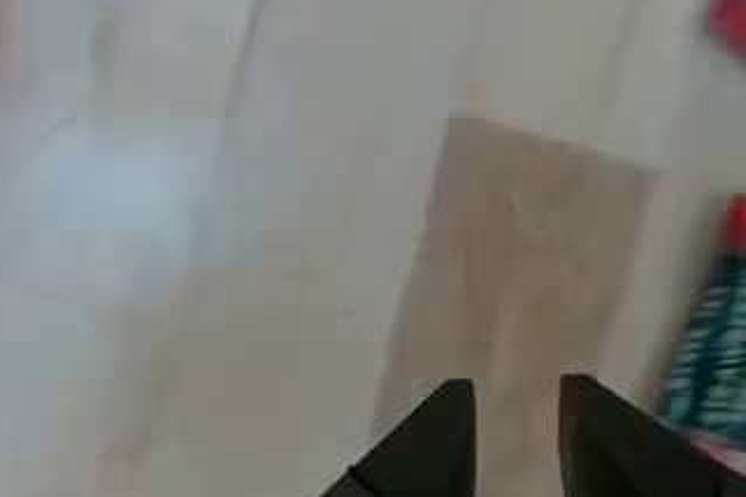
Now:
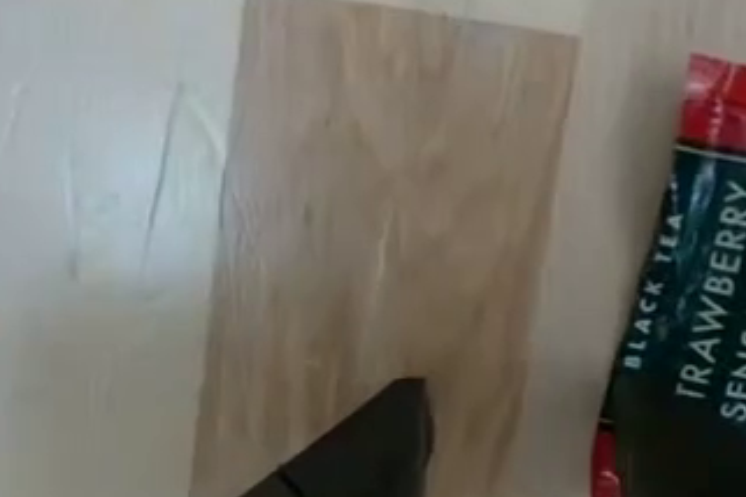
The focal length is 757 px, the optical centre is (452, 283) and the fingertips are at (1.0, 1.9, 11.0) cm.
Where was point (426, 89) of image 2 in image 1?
[561, 193]
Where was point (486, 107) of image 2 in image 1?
[597, 210]
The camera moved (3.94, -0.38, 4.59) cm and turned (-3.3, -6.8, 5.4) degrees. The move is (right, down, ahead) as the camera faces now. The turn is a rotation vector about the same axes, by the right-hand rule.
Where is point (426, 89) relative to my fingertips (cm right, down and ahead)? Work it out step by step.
In image 1: (561, 193)
Lens distortion: small
With the camera's turn undone = (561, 193) rotated by (3.3, 6.8, -5.4) degrees = (645, 131)
Parallax in x = 645 - 426 = 219 px
Pixels from centre = 645 - 452 = 193 px
Depth = (focal length × move right - pixels from centre × move ahead) / parallax = (757 × 3.94 - 193 × 4.59) / 219 = (2982.58 - 885.87) / 219 = 2096.71 / 219 = 9.6 cm
Right of the camera = (x - centre x) × depth / focal length = (426 - 452) × 9.6 / 757 = -0.3 cm
Down from the camera = (y - centre y) × depth / focal length = (89 - 283) × 9.6 / 757 = -2.5 cm
From the fingertips = (right, down, depth) - fingertips = (-0.3, -2.5, 9.6) - (1.0, 1.9, 11.0) = (-1.3, -4.4, -1.4) cm
Between the fingers? no
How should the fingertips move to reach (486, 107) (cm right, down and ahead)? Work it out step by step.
In image 1: (597, 210)
Lens distortion: small
With the camera's turn undone = (597, 210) rotated by (3.3, 6.8, -5.4) degrees = (684, 145)
Parallax in x = 684 - 486 = 198 px
Pixels from centre = 684 - 452 = 232 px
Depth = (focal length × move right - pixels from centre × move ahead) / parallax = (757 × 3.94 - 232 × 4.59) / 198 = (2982.58 - 1064.88) / 198 = 1917.7 / 198 = 9.7 cm
Right of the camera = (x - centre x) × depth / focal length = (486 - 452) × 9.7 / 757 = 0.4 cm
Down from the camera = (y - centre y) × depth / focal length = (107 - 283) × 9.7 / 757 = -2.3 cm
From the fingertips = (right, down, depth) - fingertips = (0.4, -2.3, 9.7) - (1.0, 1.9, 11.0) = (-0.6, -4.2, -1.3) cm
Between the fingers? no
